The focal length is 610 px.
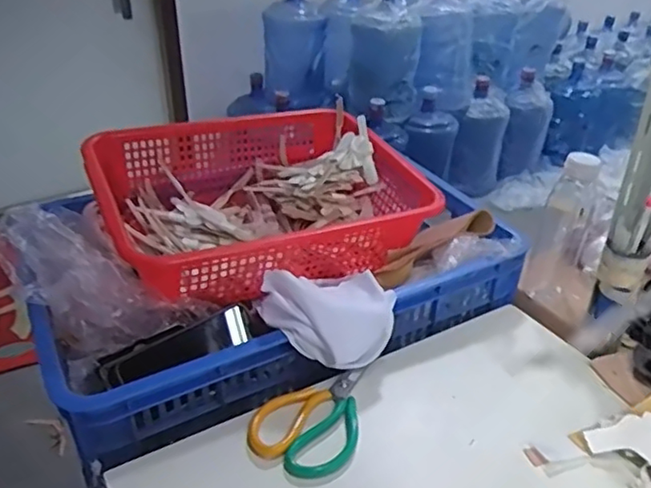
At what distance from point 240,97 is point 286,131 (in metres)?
1.51

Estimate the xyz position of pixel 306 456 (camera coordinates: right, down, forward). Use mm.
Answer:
(-18, 201, 582)

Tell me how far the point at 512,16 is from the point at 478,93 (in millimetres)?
306

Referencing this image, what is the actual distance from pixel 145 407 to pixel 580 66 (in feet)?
8.44

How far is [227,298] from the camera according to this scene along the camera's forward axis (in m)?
0.74

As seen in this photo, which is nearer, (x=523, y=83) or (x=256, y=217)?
(x=256, y=217)

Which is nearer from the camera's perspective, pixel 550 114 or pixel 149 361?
pixel 149 361

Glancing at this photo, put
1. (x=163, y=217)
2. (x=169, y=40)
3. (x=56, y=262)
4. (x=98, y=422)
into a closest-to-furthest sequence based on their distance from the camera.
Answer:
(x=98, y=422), (x=56, y=262), (x=163, y=217), (x=169, y=40)

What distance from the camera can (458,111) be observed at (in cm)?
233.3

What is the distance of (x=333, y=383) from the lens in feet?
2.17

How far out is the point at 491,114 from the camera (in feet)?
7.85

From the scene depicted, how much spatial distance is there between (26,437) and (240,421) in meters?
1.12

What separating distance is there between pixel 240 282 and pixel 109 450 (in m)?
0.23

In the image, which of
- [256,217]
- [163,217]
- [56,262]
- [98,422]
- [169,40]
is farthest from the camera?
[169,40]

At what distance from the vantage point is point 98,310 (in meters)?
0.65

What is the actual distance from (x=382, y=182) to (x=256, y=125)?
216mm

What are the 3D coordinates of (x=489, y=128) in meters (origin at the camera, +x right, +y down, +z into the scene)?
(0.644, -0.452, 2.410)

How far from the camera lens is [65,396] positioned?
566mm

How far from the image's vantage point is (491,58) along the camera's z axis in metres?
2.32

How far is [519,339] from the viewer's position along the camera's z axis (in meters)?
0.73

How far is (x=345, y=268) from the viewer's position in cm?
81.2

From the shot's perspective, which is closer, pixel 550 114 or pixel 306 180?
pixel 306 180

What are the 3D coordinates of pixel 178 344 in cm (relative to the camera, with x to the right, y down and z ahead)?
(-16.1, 11.0, 67.0)
